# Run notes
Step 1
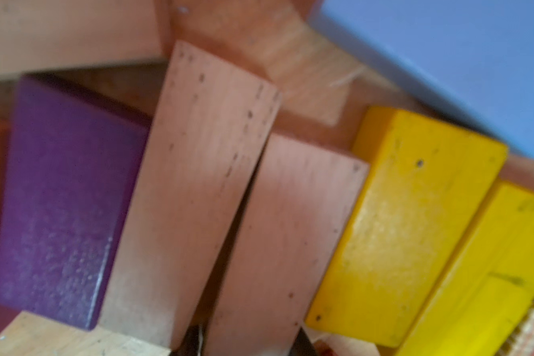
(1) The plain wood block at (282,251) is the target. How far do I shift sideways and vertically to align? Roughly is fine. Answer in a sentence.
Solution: Shift it 1 cm to the right and 4 cm up.
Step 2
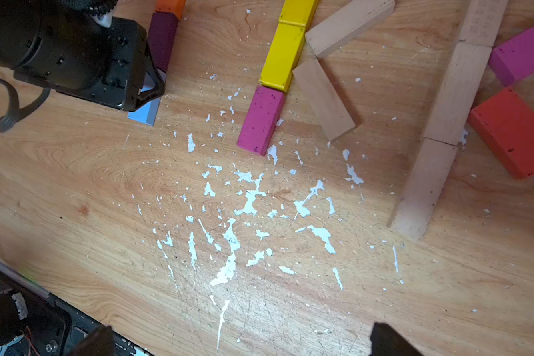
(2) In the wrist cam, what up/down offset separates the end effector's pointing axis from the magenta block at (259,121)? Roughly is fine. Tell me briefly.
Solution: Looks like 2 cm up.
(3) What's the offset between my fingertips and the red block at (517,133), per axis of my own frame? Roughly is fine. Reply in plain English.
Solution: To get to the red block at (517,133): 20 cm to the right, 3 cm up and 13 cm forward.
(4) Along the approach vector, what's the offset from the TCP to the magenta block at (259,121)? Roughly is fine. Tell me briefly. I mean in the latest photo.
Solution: 21 cm in the pointing direction.
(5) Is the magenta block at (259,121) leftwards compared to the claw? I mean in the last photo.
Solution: No
